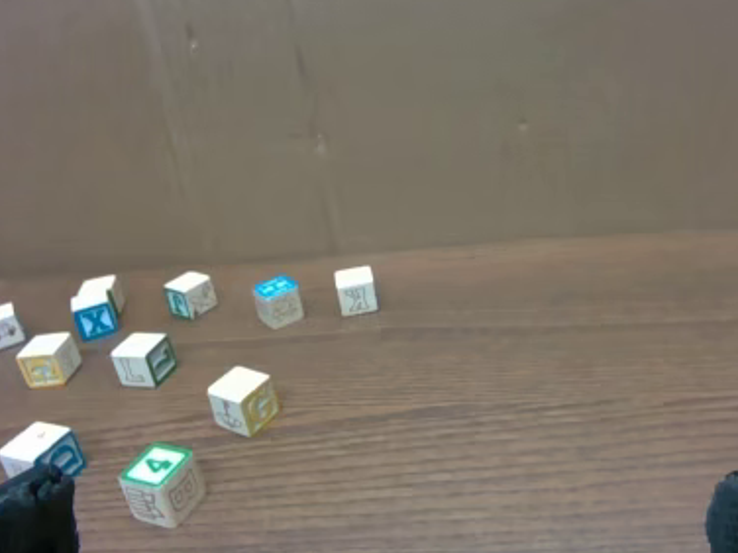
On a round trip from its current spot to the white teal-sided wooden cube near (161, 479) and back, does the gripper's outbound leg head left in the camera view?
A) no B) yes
B
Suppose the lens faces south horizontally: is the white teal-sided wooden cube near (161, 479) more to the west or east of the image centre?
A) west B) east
B
